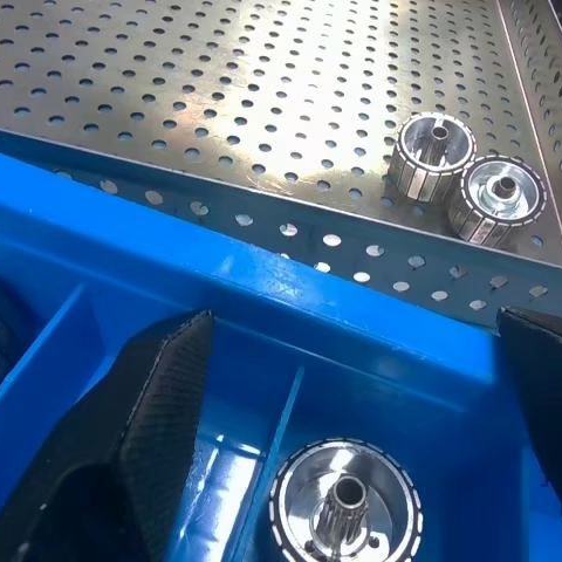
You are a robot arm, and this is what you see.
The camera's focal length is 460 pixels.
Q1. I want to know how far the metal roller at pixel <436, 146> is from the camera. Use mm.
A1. 220 millimeters.

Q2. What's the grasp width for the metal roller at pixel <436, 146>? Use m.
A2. 0.034 meters.

